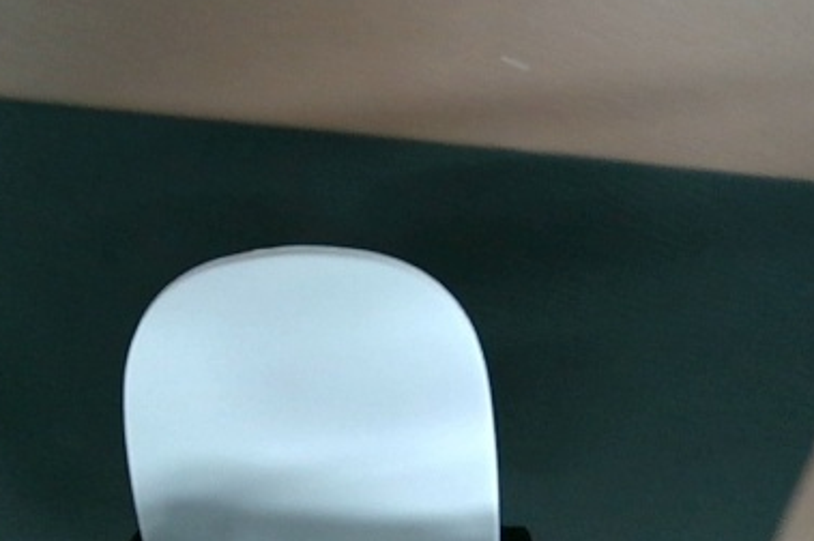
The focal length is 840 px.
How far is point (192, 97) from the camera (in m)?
0.163
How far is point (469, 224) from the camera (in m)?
0.175
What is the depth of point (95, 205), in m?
0.172
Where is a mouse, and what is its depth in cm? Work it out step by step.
Location: (310, 411)
Edge pixels: (135, 504), (498, 483)
Apparent size = sqrt((498 - 135)^2 + (504 - 483)^2) = 364 px
Actual size: about 5.9 cm
Depth = focal length * actual size / apparent size = 840 * 5.9 / 364 = 13.6 cm
